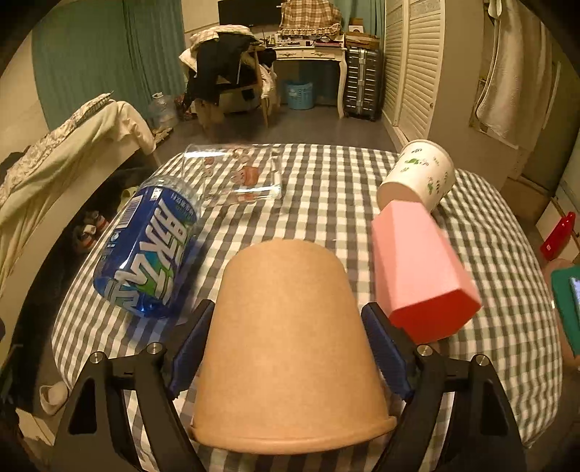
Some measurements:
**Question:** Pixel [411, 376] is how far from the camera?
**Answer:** 5.7 cm

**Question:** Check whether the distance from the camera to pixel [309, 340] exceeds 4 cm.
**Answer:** yes

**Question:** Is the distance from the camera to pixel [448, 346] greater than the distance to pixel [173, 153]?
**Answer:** no

